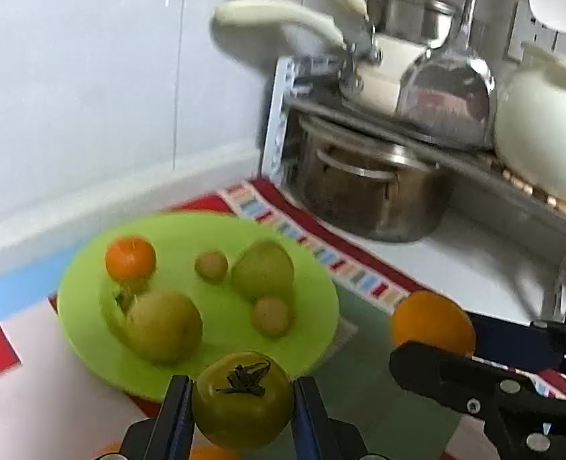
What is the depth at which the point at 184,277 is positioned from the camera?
0.344 meters

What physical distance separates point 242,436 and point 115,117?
321 mm

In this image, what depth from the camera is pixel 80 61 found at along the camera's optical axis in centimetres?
28.7

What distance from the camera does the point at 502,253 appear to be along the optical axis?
1.651 ft

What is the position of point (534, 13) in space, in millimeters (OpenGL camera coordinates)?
(281, 247, -348)

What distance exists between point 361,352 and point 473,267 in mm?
227

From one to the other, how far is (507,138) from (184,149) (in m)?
0.328

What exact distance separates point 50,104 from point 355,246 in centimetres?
33.1

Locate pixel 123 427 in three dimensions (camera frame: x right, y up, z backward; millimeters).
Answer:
(-98, -120, -218)

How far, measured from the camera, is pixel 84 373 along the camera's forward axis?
24.6cm

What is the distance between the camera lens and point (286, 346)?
0.288 meters

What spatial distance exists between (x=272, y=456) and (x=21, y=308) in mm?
226

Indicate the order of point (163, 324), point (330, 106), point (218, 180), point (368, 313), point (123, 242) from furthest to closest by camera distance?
point (218, 180), point (330, 106), point (368, 313), point (123, 242), point (163, 324)

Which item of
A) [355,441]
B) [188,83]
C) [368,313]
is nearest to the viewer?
[355,441]

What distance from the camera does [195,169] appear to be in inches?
17.36

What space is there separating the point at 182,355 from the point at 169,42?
28.1 cm

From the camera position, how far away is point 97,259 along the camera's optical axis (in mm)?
324

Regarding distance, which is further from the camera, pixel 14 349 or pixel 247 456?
pixel 14 349

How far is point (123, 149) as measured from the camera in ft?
1.196

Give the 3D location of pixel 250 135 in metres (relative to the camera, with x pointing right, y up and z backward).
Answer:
(-0.039, 0.120, -0.508)

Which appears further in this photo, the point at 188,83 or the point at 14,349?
the point at 188,83

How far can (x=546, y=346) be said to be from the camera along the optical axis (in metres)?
0.138

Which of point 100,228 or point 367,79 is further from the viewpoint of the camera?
point 367,79
